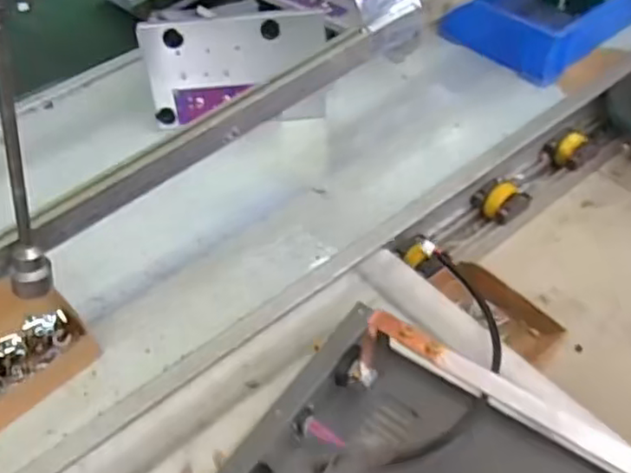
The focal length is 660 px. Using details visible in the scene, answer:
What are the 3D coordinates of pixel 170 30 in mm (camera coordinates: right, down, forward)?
(-178, -253, 794)

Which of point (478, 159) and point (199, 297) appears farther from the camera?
point (478, 159)

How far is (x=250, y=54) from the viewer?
0.823m

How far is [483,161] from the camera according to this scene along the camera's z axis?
2.697 feet

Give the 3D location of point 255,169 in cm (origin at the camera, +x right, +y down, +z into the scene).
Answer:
(-7.9, -8.8, 85.1)

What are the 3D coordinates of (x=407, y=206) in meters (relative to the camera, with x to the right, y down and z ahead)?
(0.108, -0.035, 0.778)

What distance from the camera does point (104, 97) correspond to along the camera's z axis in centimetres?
96.0

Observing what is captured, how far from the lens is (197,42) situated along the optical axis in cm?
80.8

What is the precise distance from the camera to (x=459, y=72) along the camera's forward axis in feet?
3.120

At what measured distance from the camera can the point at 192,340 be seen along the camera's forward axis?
66.2cm

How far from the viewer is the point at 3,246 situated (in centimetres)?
39.0

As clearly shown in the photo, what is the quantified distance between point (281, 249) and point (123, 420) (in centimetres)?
25.0

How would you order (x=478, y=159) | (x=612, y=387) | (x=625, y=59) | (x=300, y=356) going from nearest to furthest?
(x=300, y=356), (x=612, y=387), (x=478, y=159), (x=625, y=59)

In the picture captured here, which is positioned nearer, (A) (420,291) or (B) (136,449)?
(B) (136,449)

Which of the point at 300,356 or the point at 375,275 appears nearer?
the point at 300,356

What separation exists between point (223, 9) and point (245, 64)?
9.25 inches

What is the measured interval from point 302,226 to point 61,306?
10.98 inches

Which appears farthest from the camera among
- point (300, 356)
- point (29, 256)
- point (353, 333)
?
point (300, 356)

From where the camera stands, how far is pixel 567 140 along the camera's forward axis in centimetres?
88.4

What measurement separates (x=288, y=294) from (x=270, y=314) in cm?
3.2

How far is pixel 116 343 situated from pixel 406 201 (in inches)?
14.39

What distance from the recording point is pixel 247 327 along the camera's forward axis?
2.200 ft

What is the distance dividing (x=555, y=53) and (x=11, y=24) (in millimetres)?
855
